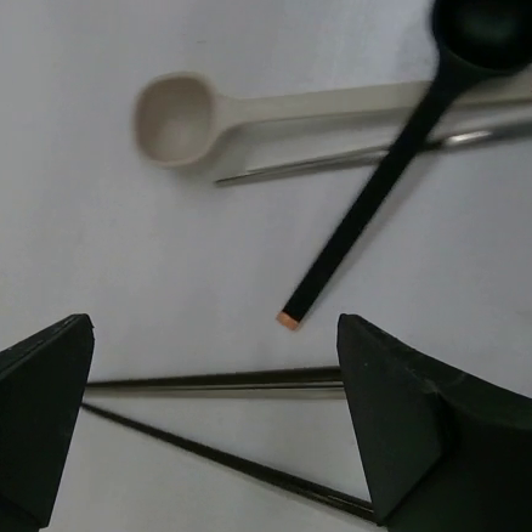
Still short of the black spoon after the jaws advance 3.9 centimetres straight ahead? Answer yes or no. yes
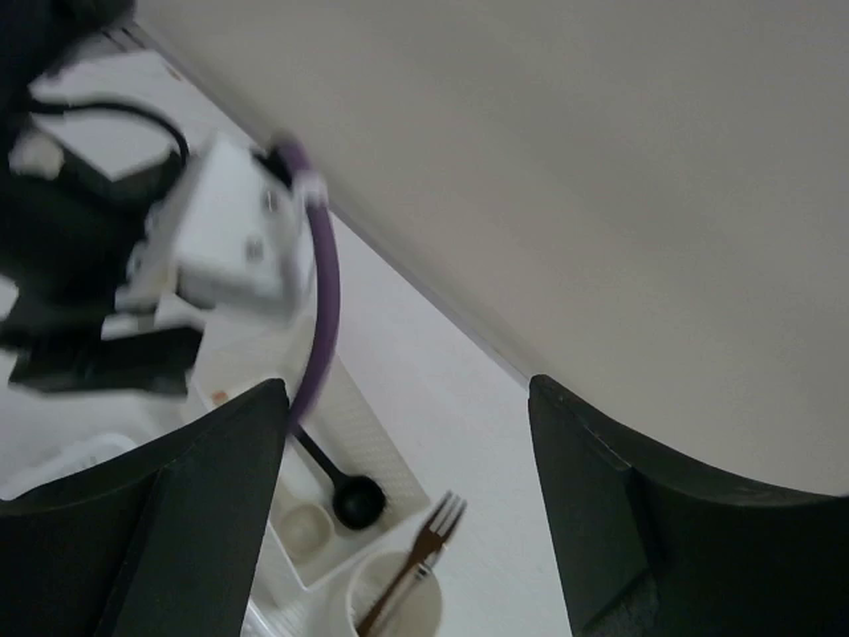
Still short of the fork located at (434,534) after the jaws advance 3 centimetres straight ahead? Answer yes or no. yes
